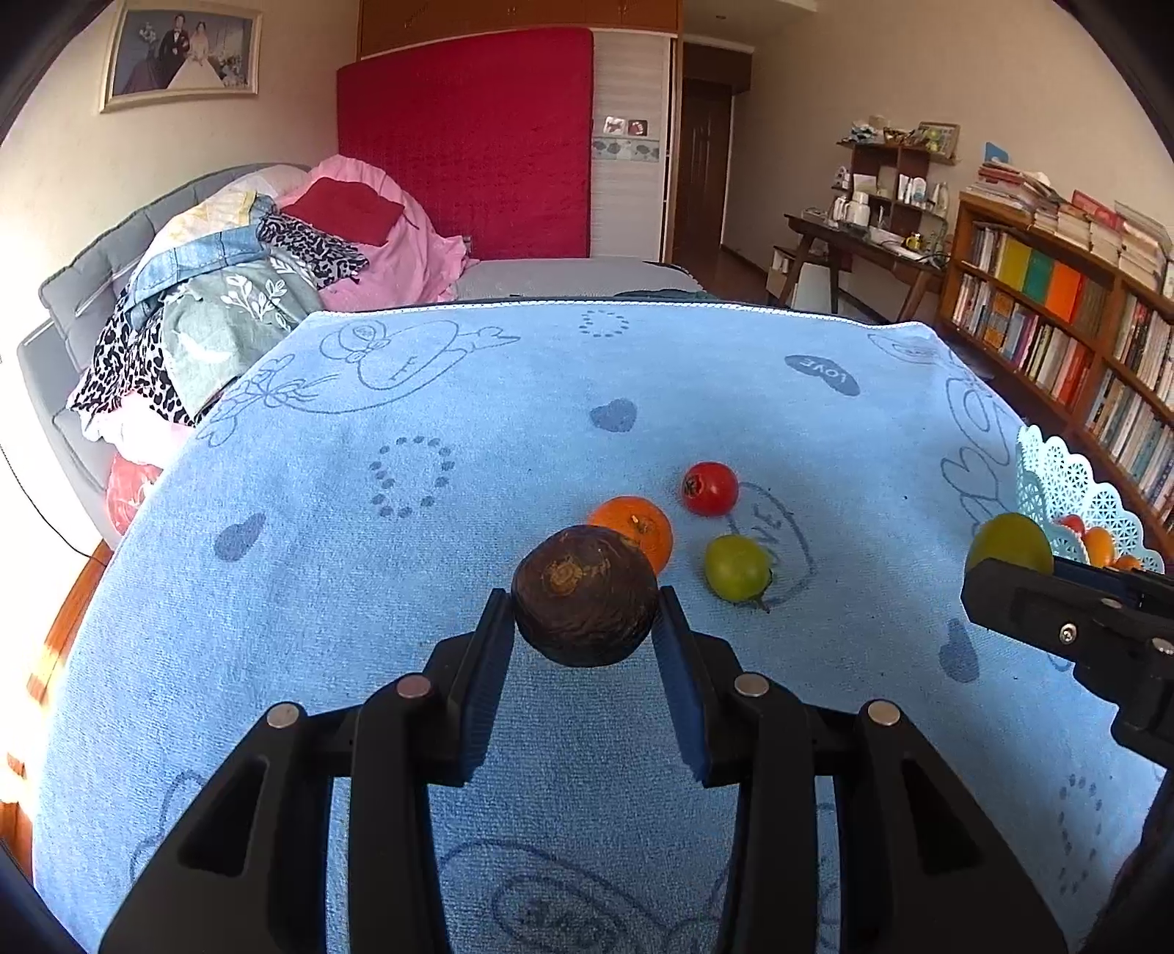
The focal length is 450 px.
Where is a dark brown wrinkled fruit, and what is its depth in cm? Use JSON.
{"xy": [585, 588], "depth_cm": 11.2}
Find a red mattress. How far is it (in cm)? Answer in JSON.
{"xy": [478, 124], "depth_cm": 217.5}
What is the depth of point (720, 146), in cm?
405.5
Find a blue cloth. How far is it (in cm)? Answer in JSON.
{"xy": [340, 518], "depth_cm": 21.0}
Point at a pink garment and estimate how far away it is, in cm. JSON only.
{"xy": [417, 266], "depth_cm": 143.2}
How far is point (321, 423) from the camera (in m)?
0.27
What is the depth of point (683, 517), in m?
0.23
